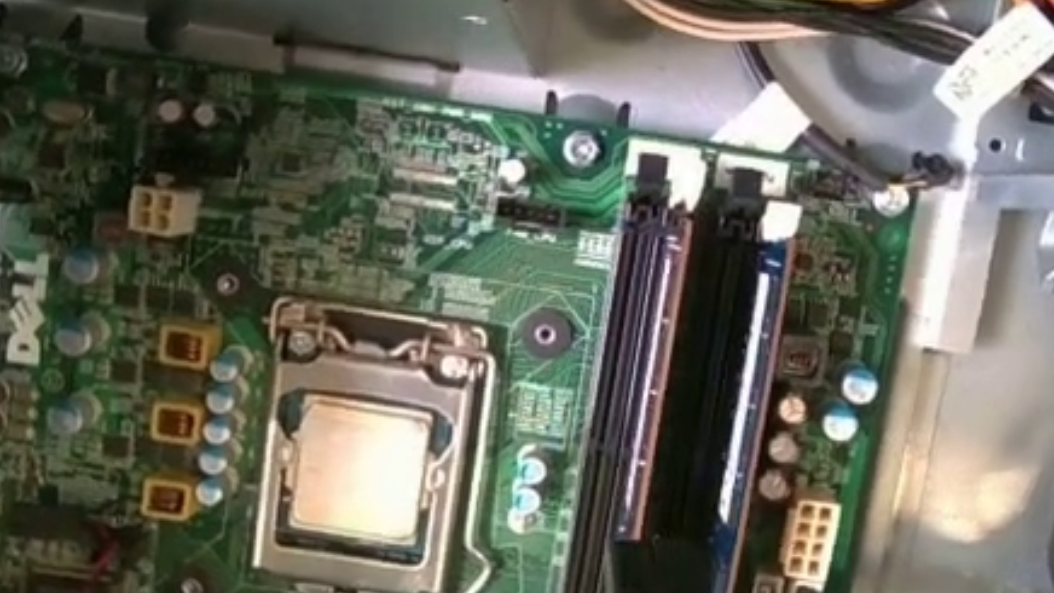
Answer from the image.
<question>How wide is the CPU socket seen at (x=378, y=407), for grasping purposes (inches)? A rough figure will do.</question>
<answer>around 2 inches</answer>
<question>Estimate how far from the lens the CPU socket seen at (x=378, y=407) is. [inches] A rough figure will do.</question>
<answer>around 9 inches</answer>
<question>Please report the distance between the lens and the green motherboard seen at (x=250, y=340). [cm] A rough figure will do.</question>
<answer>around 22 centimeters</answer>
